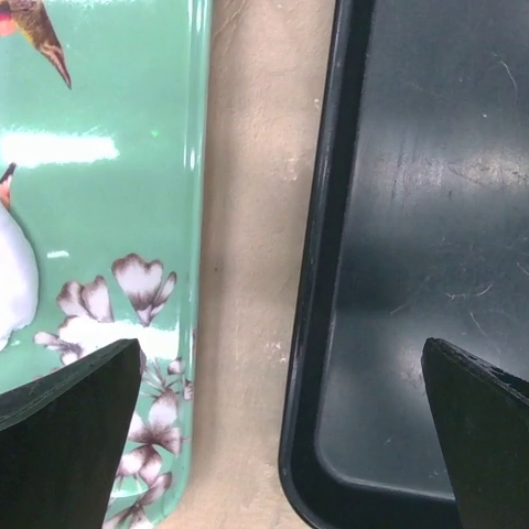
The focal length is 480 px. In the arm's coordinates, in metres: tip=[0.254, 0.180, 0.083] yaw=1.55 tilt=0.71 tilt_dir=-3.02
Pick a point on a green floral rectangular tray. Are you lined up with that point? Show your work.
Green floral rectangular tray: at (36, 94)
Where the gripper would land if lowered straight down: (296, 322)
Offset right in the image ≈ -0.115 m
Offset up in the image ≈ 0.096 m
Image right, in the arm's axes = (cos(yaw), sin(yaw)) = (cos(1.55), sin(1.55)) = (0.021, 1.000)
Image up, in the arm's axes = (-sin(yaw), cos(yaw)) = (-1.000, 0.021)
Move = offset right × image right + offset up × image up = -0.115 × (0.021, 1.000) + 0.096 × (-1.000, 0.021) = (-0.098, -0.113) m
New position = tip + move = (0.254, 0.180) + (-0.098, -0.113) = (0.156, 0.067) m
Length of the move = √((-0.098)² + (-0.113)²) = 0.150 m
Lined up (within 0.02 m)? 0.150 ≥ 0.02, so no
